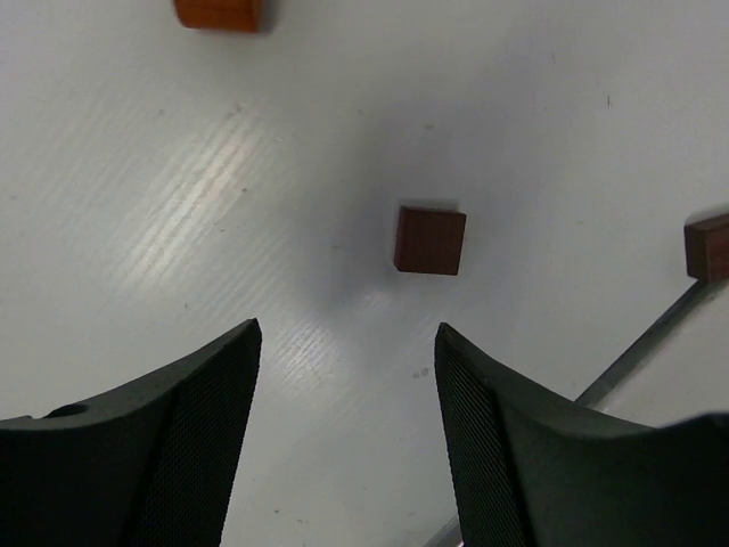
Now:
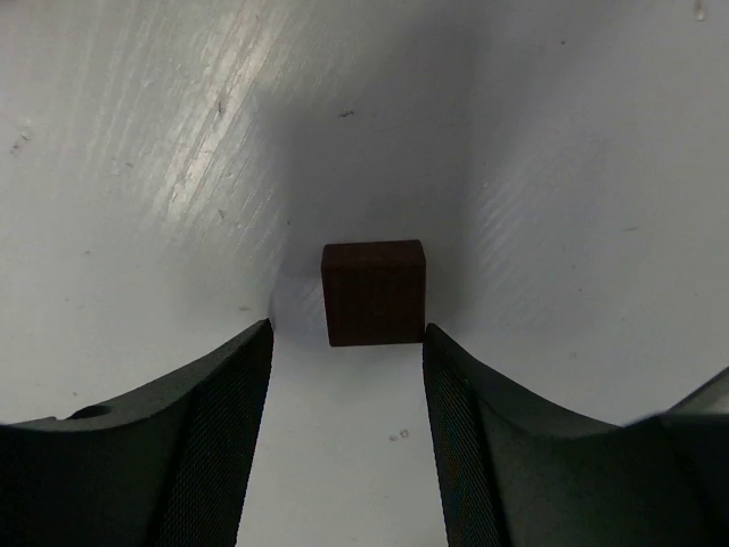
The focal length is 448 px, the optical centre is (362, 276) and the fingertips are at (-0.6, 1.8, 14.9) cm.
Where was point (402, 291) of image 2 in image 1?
[451, 234]
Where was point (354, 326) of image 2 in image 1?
[417, 253]
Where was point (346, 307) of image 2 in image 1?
[416, 241]
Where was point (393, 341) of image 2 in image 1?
[440, 271]
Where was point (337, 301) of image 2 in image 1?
[408, 233]
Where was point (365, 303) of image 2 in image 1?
[427, 240]
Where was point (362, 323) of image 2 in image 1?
[422, 254]
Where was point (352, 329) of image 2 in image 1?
[415, 256]
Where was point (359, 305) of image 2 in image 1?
[423, 241]
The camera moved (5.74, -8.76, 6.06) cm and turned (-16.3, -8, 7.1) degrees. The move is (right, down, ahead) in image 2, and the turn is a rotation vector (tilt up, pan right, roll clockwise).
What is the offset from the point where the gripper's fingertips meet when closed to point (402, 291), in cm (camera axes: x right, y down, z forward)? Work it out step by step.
Same point in image 1: (451, 234)
Lens distortion: small
Corrected for the turn = (451, 234) rotated by (16.3, 8, -7.1) degrees = (513, 77)
Shift in y = 77 - 291 = -214 px
Pixels from centre = 77 - 276 = -199 px
Depth = (focal length * move down - pixels from centre * move ahead) / shift = (448 * (-8.76) - (-199) * 6.06) / (-214) = (-3924.48 - (-1205.94)) / (-214) = -2718.54 / (-214) = 12.7 cm
Right of the camera = (x - centre x) * depth / focal length = (402 - 362) * 12.7 / 448 = 1.1 cm
Down from the camera = (y - centre y) * depth / focal length = (291 - 276) * 12.7 / 448 = 0.4 cm
From the fingertips = (right, down, depth) - fingertips = (1.1, 0.4, 12.7) - (-0.6, 1.8, 14.9) = (1.7, -1.4, -2.2) cm
If I closed now, would that point be between the fingertips? no
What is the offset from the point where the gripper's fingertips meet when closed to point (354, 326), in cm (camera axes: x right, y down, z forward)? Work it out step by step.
Same point in image 1: (417, 253)
Lens distortion: small
Corrected for the turn = (417, 253) rotated by (16.3, 8, -7.1) degrees = (476, 106)
Shift in y = 106 - 326 = -220 px
Pixels from centre = 106 - 276 = -170 px
Depth = (focal length * move down - pixels from centre * move ahead) / shift = (448 * (-8.76) - (-170) * 6.06) / (-220) = (-3924.48 - (-1030.2)) / (-220) = -2894.28 / (-220) = 13.2 cm
Right of the camera = (x - centre x) * depth / focal length = (354 - 362) * 13.2 / 448 = -0.2 cm
Down from the camera = (y - centre y) * depth / focal length = (326 - 276) * 13.2 / 448 = 1.5 cm
From the fingertips = (right, down, depth) - fingertips = (-0.2, 1.5, 13.2) - (-0.6, 1.8, 14.9) = (0.4, -0.3, -1.7) cm
If I closed now, would that point be between the fingertips? maybe
